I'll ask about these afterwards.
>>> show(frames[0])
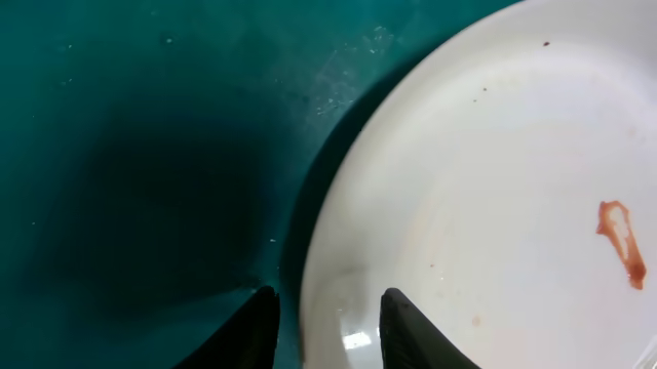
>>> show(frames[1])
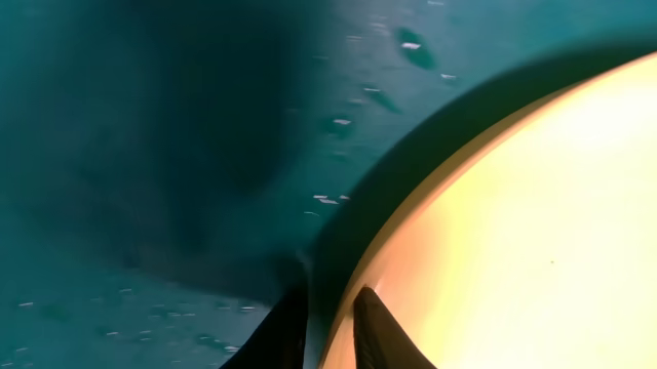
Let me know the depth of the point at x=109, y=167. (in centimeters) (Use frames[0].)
9.5
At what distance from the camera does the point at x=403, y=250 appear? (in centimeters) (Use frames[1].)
10.5
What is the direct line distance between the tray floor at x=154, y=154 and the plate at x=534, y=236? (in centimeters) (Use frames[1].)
11.8
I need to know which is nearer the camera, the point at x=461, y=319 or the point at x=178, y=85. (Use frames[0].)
point at x=178, y=85
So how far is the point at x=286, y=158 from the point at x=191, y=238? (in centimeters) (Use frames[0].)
3.8
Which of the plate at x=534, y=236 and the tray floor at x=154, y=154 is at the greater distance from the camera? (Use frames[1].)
plate
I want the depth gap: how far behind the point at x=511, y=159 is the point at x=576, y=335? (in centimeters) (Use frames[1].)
2.9
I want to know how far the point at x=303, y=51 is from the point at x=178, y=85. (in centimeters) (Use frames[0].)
3.8
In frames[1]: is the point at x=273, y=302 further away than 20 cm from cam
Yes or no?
no
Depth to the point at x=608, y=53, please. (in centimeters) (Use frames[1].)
9.2
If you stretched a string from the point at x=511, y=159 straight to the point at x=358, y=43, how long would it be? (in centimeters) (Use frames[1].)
6.0
